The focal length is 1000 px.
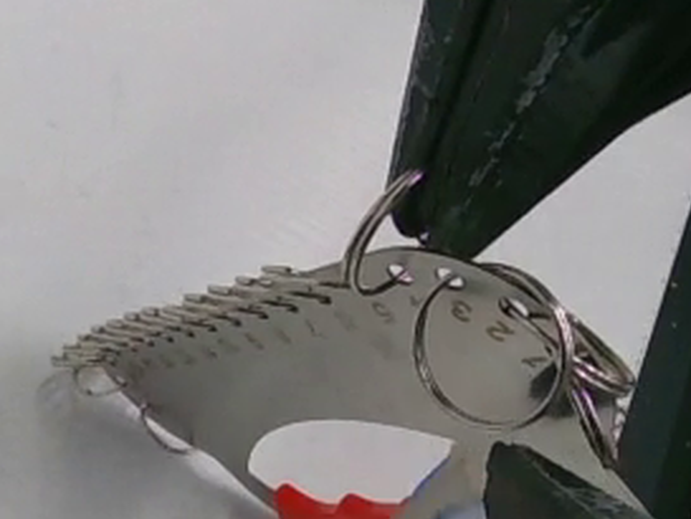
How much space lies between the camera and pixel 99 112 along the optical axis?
307mm

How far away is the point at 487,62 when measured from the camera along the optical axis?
117 millimetres

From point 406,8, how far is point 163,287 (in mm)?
155

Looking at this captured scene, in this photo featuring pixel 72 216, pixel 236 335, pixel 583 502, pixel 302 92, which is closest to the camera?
pixel 583 502

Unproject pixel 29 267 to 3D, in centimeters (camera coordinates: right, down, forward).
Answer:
(-8.8, 0.2, 26.9)

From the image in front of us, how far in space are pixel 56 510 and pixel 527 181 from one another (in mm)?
156

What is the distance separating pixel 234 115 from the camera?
0.32 meters

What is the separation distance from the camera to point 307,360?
6.92 inches

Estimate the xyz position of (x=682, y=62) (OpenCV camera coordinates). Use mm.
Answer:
(42, -24, 133)

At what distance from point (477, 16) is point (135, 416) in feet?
0.56

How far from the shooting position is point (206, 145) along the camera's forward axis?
1.023ft

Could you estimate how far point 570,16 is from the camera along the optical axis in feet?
0.35

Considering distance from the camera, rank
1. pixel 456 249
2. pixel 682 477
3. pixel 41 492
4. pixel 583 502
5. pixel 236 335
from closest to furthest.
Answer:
pixel 583 502 → pixel 456 249 → pixel 236 335 → pixel 41 492 → pixel 682 477

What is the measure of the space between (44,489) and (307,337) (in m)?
0.10

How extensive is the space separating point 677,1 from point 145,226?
195mm

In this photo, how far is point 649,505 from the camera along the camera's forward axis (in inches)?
11.59

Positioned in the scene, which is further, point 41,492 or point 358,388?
point 41,492

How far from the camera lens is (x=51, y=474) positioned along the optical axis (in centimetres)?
23.9

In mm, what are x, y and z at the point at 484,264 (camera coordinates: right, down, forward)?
(19, 1, 140)

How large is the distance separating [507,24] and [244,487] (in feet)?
0.56

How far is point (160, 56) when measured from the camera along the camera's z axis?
12.87 inches

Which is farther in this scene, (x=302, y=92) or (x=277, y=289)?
(x=302, y=92)

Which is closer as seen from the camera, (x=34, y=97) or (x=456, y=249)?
(x=456, y=249)
